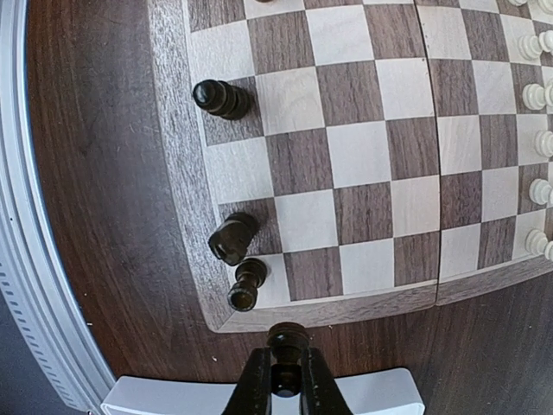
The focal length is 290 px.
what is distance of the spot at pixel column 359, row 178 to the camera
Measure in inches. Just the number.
5.6
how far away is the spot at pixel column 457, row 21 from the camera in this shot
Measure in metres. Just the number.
0.117
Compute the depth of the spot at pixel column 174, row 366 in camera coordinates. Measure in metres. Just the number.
0.213
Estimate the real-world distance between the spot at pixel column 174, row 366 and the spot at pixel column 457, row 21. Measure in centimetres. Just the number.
31.6
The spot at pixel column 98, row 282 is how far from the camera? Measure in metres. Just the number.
0.197
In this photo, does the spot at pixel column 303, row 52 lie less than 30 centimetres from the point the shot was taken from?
Yep.
